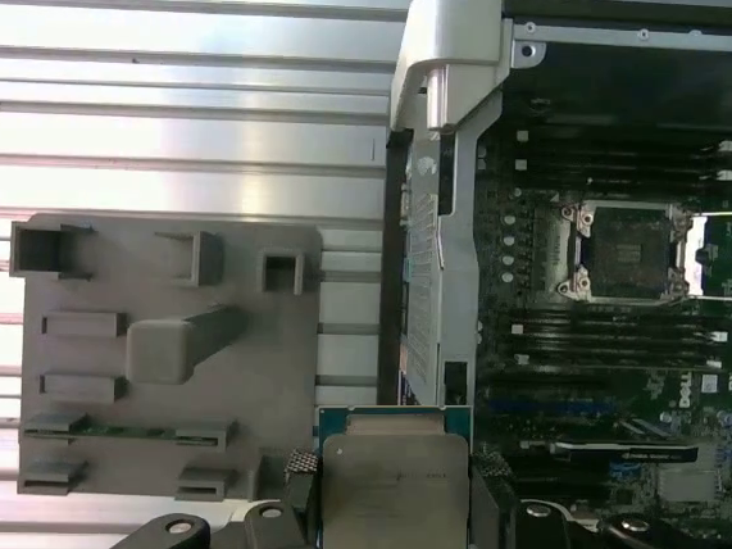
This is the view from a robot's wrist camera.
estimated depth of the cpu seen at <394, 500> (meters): 0.140
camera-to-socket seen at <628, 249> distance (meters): 0.371
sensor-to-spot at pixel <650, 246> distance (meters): 0.371
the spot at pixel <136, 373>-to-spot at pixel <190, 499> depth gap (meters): 0.120
